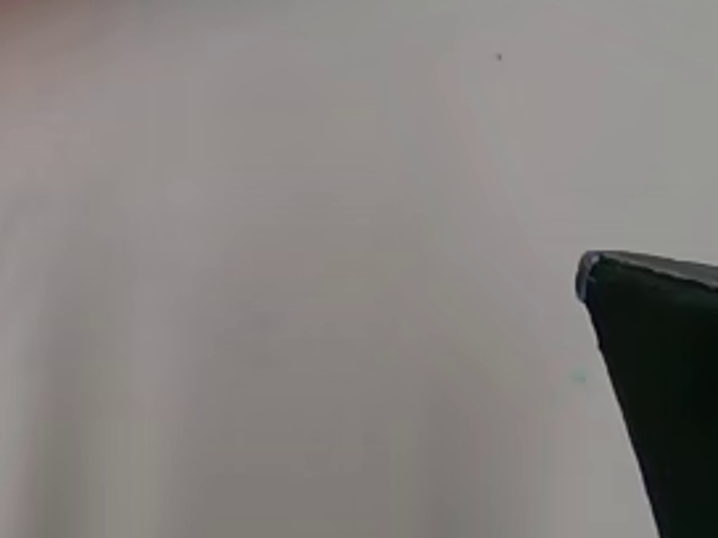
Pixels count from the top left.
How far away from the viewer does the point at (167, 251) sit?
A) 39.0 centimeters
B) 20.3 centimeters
B

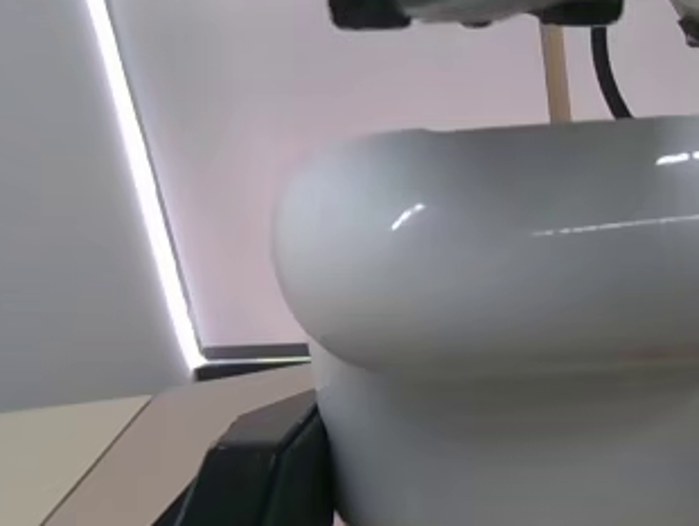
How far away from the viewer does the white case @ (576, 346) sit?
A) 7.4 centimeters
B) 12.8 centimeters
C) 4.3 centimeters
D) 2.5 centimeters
A

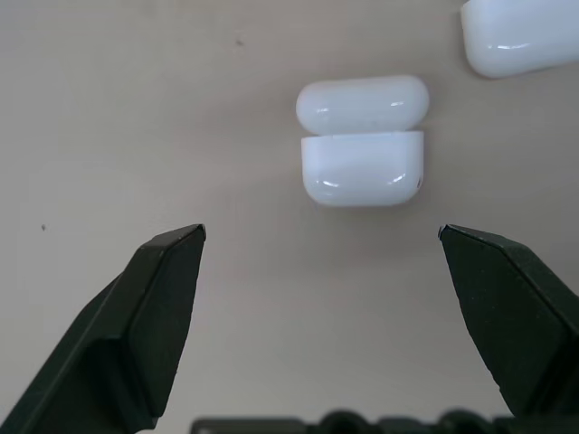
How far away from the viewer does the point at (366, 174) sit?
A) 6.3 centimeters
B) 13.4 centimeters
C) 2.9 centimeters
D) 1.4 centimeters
B

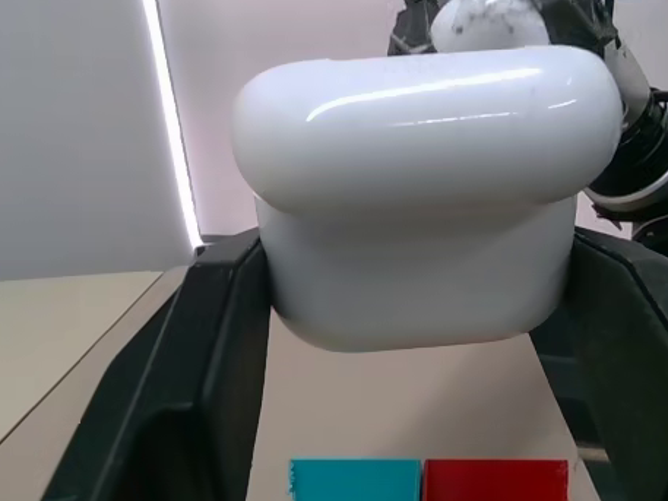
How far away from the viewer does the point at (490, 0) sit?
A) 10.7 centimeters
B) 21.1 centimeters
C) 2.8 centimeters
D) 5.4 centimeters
A

